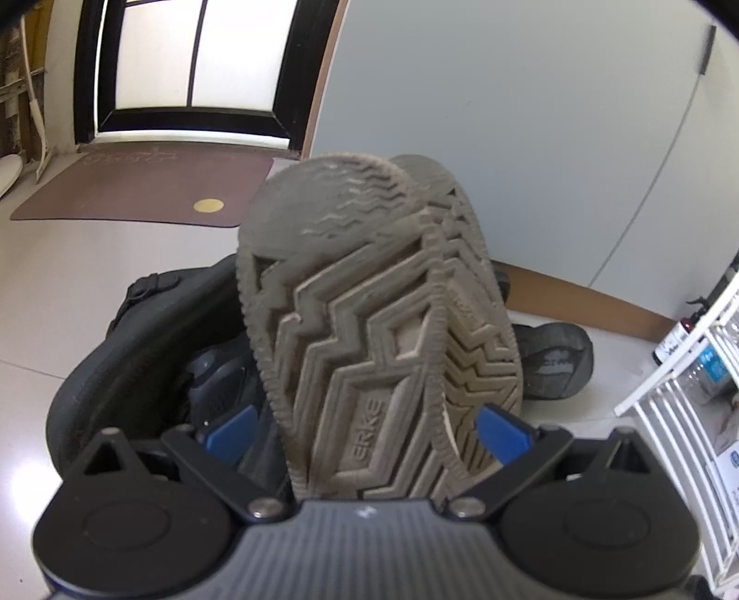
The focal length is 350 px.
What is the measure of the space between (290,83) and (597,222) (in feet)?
2.460

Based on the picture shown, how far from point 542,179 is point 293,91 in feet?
2.202

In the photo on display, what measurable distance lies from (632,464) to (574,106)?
0.368m

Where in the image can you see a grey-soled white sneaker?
[351,323]

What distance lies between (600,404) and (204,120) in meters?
1.138

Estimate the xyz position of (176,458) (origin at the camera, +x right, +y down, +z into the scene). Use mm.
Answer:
(-53, 37, 73)

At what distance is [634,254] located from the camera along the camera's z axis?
40.6cm

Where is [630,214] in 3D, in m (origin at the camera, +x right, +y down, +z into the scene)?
(0.366, -0.151, 0.355)

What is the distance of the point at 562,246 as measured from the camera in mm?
403

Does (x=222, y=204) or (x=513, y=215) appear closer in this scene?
(x=513, y=215)

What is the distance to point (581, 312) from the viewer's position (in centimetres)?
50.4

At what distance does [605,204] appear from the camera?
13.76 inches

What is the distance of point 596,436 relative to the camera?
0.422 meters

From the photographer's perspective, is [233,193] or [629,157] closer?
[629,157]

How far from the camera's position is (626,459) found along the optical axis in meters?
0.069

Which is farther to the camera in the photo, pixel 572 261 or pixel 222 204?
pixel 222 204

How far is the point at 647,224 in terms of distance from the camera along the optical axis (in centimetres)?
36.3

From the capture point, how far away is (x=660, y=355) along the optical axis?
0.615 m
